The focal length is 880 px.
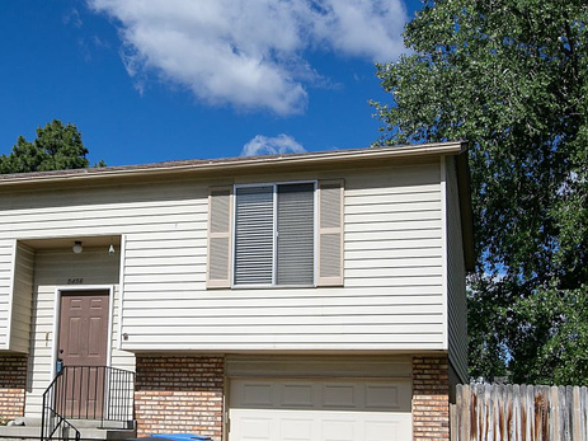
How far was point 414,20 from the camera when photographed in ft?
74.1

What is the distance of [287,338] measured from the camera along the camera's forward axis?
1229 cm

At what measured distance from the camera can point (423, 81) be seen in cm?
2065

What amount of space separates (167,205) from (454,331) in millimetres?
4739

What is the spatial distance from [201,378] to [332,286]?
8.01 feet

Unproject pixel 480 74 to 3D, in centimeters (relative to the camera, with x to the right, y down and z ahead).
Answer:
(393, -309, 2006)

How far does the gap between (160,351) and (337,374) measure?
262cm

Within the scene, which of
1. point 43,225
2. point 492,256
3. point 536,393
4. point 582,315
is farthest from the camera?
point 492,256

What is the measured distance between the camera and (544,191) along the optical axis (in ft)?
69.7

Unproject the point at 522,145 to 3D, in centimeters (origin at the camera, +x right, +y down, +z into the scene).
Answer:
(511, -165, 2118)

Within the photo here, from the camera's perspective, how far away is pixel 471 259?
19848mm

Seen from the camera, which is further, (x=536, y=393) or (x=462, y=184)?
(x=462, y=184)

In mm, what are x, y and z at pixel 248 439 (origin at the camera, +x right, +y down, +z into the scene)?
(-667, 3236, 12832)

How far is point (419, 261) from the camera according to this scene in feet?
40.1

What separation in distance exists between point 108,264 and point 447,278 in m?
5.37

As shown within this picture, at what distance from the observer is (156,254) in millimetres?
13136

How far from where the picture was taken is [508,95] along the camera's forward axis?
19.7 metres

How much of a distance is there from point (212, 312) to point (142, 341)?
116cm

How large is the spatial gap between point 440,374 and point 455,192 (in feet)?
10.4

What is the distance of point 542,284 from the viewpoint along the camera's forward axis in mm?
21716

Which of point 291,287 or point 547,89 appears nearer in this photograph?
point 291,287

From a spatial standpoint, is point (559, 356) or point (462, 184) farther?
point (559, 356)

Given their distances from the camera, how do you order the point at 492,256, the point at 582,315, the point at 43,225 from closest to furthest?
the point at 43,225, the point at 582,315, the point at 492,256
